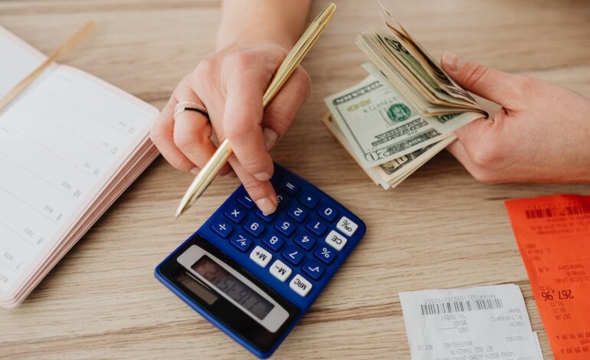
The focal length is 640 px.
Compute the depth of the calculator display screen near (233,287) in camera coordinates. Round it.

Depth: 39 centimetres.

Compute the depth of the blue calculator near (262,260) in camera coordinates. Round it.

Depth: 40 centimetres.

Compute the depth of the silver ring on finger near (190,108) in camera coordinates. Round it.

Depth: 41 centimetres.

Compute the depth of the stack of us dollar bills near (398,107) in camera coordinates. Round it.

Depth: 47 centimetres.

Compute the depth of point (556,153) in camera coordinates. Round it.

Depth: 42 centimetres.

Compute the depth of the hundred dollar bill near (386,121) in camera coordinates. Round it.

Depth: 46 centimetres.

